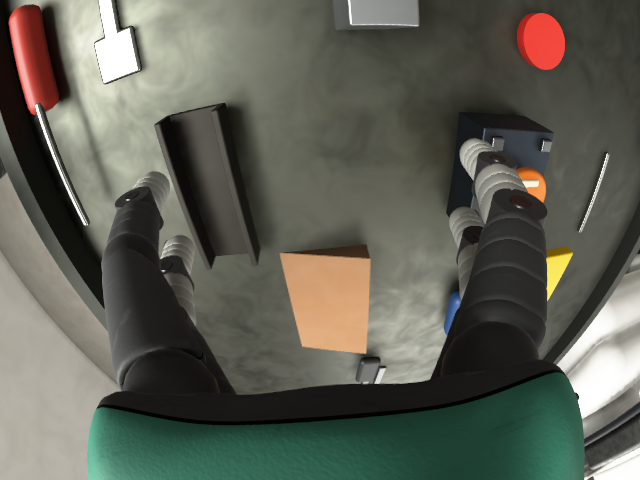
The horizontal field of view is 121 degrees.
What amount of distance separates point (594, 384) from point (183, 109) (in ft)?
6.41

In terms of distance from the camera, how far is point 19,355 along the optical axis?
1.42m

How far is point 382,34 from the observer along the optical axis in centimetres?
24.7

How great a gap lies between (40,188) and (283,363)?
0.55 meters

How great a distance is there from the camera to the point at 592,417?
135.7 centimetres

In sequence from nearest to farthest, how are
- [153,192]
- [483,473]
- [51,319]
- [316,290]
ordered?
[483,473] → [153,192] → [316,290] → [51,319]

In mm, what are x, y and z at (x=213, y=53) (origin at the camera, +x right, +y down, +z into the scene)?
(-107, -187, 250)

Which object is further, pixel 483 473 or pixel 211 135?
pixel 211 135

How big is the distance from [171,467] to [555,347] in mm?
1040

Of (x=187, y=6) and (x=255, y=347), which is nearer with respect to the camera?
(x=187, y=6)

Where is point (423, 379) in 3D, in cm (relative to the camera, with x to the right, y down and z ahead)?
(27.1, 36.5, 70.0)

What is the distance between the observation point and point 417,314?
0.52m

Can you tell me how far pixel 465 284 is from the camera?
0.345ft

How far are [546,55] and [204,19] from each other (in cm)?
37.7

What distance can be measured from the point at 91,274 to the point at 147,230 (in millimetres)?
447

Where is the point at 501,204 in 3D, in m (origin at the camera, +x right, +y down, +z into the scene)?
(0.050, -0.010, 0.072)

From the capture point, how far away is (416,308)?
1.657 feet

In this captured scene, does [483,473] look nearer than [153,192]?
Yes

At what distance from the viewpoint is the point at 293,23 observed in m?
0.24

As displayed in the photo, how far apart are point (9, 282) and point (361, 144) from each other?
9.144 ft

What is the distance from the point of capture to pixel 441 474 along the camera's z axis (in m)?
0.02

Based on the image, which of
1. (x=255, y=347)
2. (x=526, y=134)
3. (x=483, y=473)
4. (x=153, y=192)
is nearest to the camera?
(x=483, y=473)

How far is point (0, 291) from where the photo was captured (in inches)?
53.31
